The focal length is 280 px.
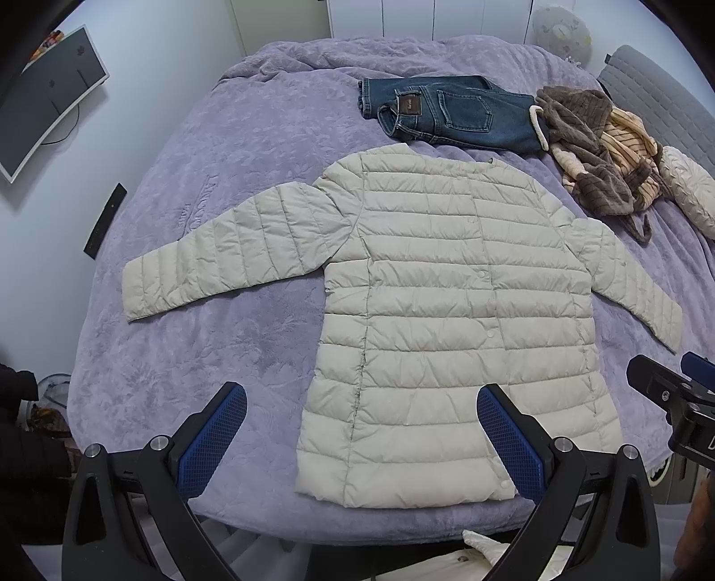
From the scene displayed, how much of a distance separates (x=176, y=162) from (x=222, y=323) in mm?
503

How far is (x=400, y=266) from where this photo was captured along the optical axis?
349mm

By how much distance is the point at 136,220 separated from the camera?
0.436m

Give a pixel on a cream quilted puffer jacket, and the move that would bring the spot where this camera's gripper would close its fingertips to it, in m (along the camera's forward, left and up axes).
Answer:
(447, 304), offset (0.194, -0.107, 0.035)

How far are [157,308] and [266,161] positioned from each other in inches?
13.75

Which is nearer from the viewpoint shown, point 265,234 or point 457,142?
point 265,234

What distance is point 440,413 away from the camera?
27.4 centimetres

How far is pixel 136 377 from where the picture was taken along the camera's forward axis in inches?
12.94

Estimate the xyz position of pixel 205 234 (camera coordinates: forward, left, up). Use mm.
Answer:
(398, 258, 117)

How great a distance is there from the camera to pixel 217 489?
26.0cm

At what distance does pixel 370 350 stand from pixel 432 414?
10.0cm

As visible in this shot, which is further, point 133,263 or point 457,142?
point 457,142

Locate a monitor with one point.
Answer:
[49, 98]

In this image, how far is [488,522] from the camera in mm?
224

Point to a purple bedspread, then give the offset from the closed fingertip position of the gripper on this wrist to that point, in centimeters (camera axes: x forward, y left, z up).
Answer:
[215, 188], offset (33.4, 29.1, 26.9)

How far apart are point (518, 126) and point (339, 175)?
458mm

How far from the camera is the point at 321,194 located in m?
0.399

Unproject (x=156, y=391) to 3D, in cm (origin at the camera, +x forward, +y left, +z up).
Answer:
(32.0, 31.0, -13.2)

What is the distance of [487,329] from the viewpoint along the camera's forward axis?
1.025ft

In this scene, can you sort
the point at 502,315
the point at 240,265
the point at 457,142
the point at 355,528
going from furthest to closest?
the point at 457,142 > the point at 240,265 > the point at 502,315 > the point at 355,528
